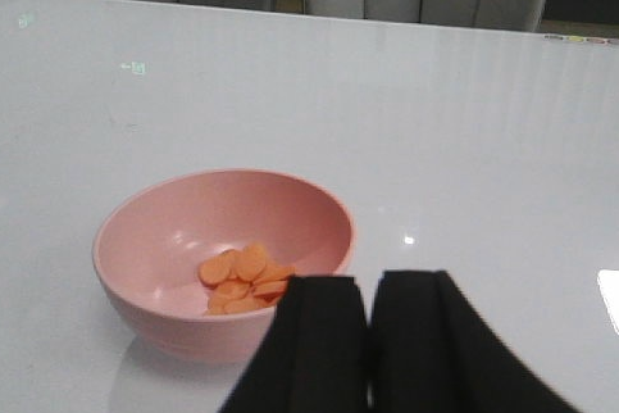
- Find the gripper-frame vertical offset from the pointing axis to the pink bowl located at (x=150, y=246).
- down 4.3 inches
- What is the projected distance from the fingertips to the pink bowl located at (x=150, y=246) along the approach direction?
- about 8.7 inches
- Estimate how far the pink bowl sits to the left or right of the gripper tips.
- left 4.8 inches
